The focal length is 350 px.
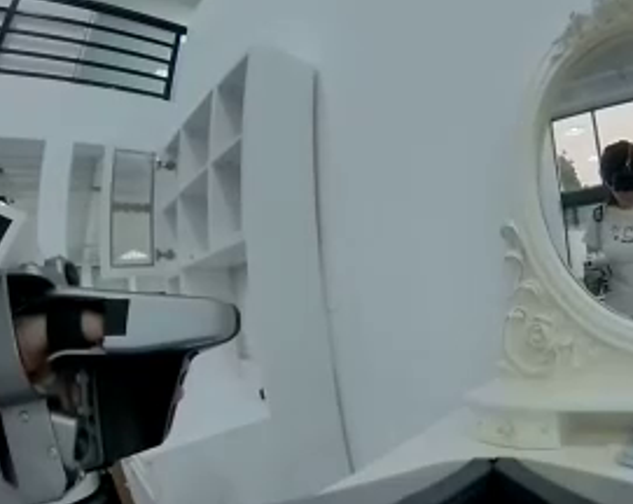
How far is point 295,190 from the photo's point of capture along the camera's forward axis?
1.200 m

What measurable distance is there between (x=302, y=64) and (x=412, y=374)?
111.1 centimetres

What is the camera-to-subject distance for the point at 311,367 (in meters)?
1.130

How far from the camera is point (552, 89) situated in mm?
547

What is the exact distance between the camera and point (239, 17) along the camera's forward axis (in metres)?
2.065

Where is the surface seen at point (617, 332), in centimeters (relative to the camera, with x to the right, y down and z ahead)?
(48.4, 13.5, 42.8)

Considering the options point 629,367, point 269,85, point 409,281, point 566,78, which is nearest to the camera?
point 629,367

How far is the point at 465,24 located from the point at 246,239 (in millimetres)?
819

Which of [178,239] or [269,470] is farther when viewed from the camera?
[178,239]

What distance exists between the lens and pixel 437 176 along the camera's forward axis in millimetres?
820

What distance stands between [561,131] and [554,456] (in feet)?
2.001

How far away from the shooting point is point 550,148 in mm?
574

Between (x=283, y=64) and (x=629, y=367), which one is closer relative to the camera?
(x=629, y=367)

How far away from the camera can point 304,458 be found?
1.054 metres

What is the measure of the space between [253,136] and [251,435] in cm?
85.5

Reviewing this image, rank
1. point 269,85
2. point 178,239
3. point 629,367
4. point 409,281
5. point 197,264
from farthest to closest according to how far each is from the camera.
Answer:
point 178,239 > point 197,264 > point 269,85 > point 409,281 > point 629,367

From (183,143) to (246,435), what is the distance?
50.38 inches

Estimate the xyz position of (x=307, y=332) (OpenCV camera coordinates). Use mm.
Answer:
(-36, 248, 1146)

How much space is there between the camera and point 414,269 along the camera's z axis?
88.1 centimetres

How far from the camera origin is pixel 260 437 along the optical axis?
997 millimetres

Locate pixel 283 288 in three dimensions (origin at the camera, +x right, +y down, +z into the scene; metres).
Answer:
(-0.099, 0.107, 1.128)

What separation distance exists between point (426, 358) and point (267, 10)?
71.39 inches

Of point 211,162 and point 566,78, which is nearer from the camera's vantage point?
point 566,78
